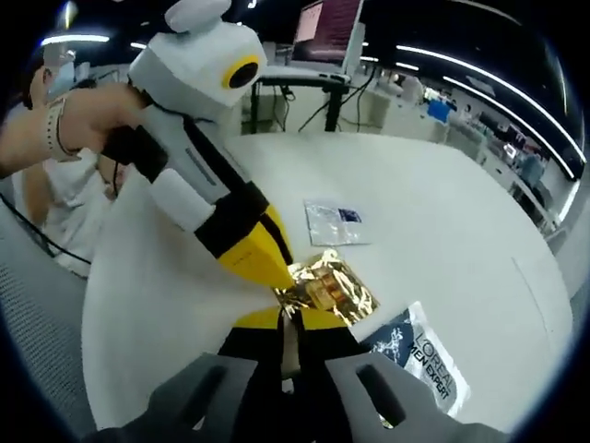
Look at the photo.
<question>Along the viewing direction, how far away is pixel (300, 103) (cm)?</question>
<answer>about 159.0 centimeters</answer>
<question>Please give distance of pixel (181, 231) from pixel (272, 245). In cm, please.</question>
<answer>about 11.2 centimeters</answer>
<question>Could you tell me how far apart pixel (300, 103) and pixel (372, 293) really are (cm)?</question>
<answer>about 186.4 centimeters</answer>
<question>Depth to pixel (453, 285), please. In cm, please.</question>
<answer>about 14.0 centimeters</answer>
